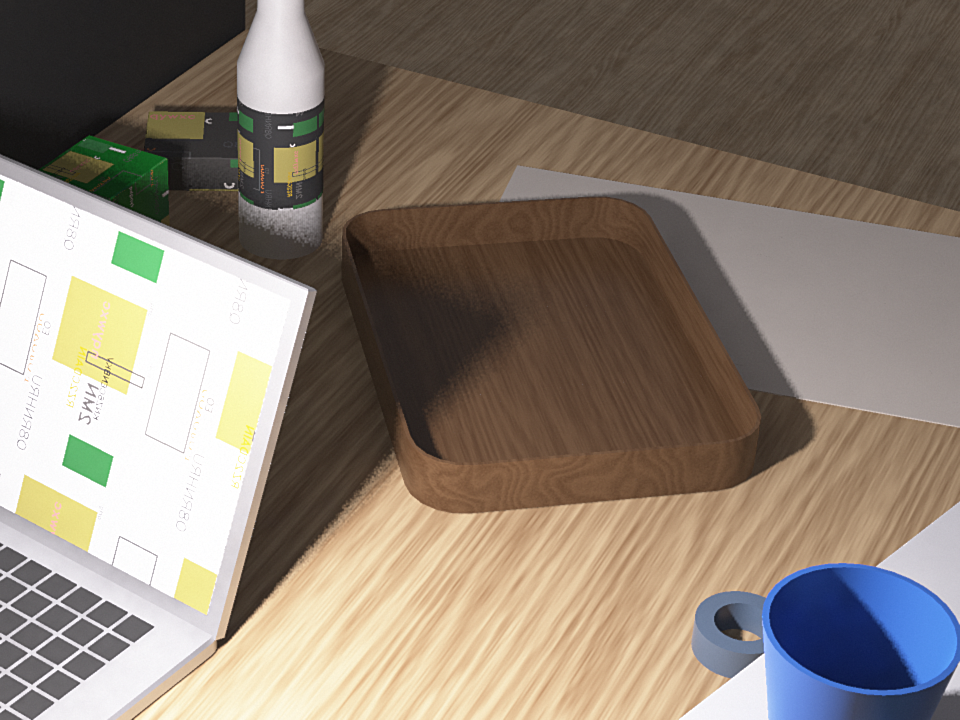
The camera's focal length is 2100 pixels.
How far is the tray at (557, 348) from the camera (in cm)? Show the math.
Real span ≈ 22.9 cm
Edge pixels: (368, 366), (716, 334)
Span in the image = √((716 − 368)² + (366 − 334)²) = 349 px
Depth = focal length × real span ÷ span in the image = 2100 × 22.9 ÷ 349 = 137.8 cm
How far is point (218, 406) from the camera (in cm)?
112.2
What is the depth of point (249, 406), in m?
1.112
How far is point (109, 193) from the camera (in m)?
1.367
